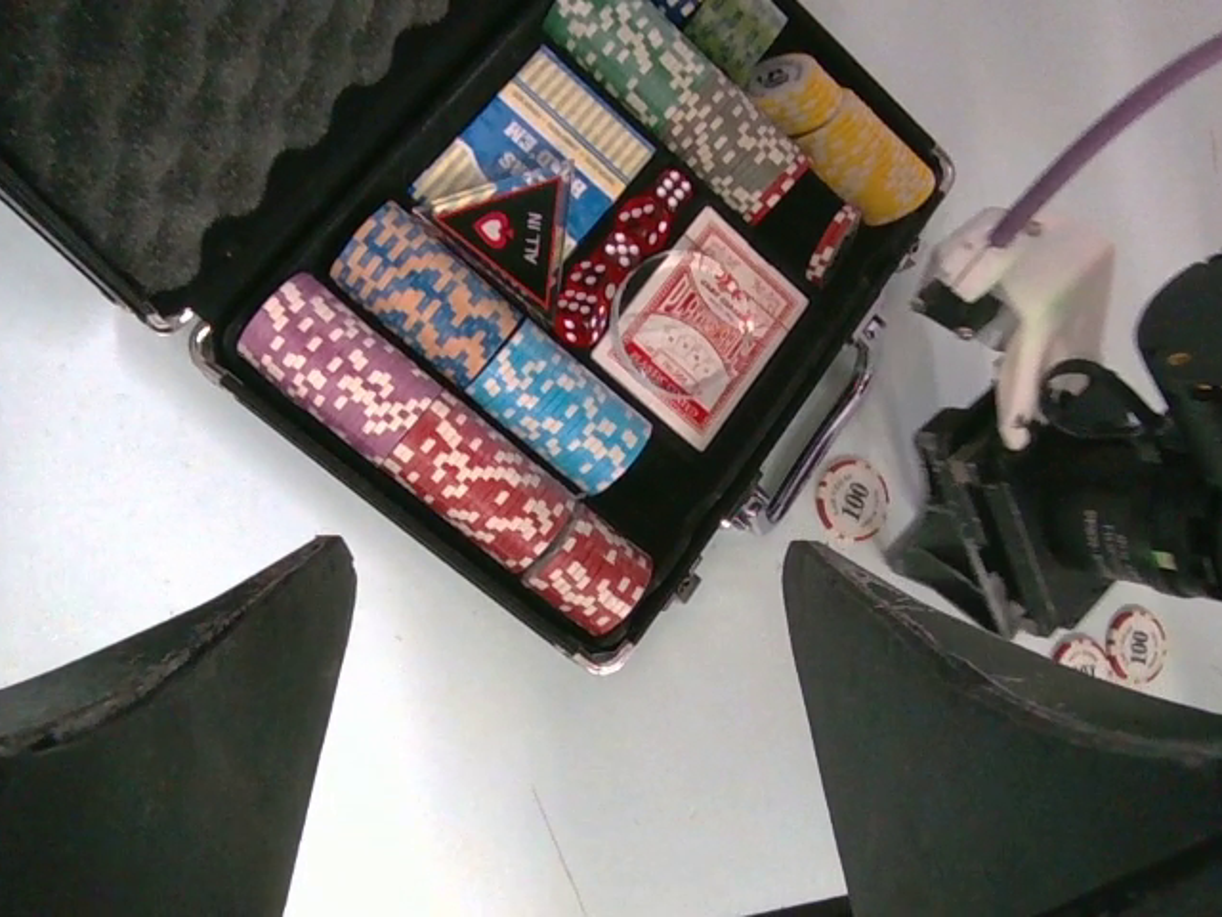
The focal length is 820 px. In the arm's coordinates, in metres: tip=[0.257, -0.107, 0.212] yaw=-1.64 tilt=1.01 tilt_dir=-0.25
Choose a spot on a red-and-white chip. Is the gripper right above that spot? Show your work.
Red-and-white chip: at (1137, 639)
Where the gripper would land: (439, 549)
Gap right in the picture ≈ 0.387 m
Gap up in the picture ≈ -0.052 m
Picture right, in the arm's axes = (cos(yaw), sin(yaw)) = (cos(-1.64), sin(-1.64)) = (-0.069, -0.998)
Picture up, in the arm's axes = (-sin(yaw), cos(yaw)) = (0.998, -0.069)
Move = gap right × picture right + gap up × picture up = 0.387 × (-0.069, -0.998) + (-0.052) × (0.998, -0.069) = (-0.079, -0.383) m
Goal = tip + move = (0.257, -0.107) + (-0.079, -0.383) = (0.178, -0.490) m
Distance to move = √((-0.079)² + (-0.383)²) = 0.391 m
Lined up (within 0.02 m)? 0.391 ≥ 0.02, so no
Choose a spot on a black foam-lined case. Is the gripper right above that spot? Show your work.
Black foam-lined case: at (193, 132)
Where the gripper would land: (439, 549)
Gap right in the picture ≈ -0.085 m
Gap up in the picture ≈ 0.127 m
Picture right, in the arm's axes = (cos(yaw), sin(yaw)) = (cos(-1.64), sin(-1.64)) = (-0.069, -0.998)
Picture up, in the arm's axes = (-sin(yaw), cos(yaw)) = (0.998, -0.069)
Move = gap right × picture right + gap up × picture up = -0.085 × (-0.069, -0.998) + 0.127 × (0.998, -0.069) = (0.133, 0.076) m
Goal = tip + move = (0.257, -0.107) + (0.133, 0.076) = (0.390, -0.031) m
Distance to move = √(0.133² + 0.076²) = 0.153 m
Lined up (within 0.02 m)? 0.153 ≥ 0.02, so no
